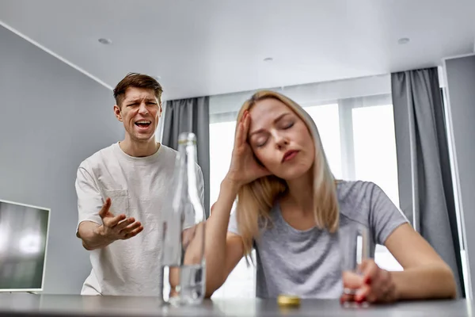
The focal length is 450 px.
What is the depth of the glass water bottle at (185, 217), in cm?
67.6
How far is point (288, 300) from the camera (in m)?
0.638
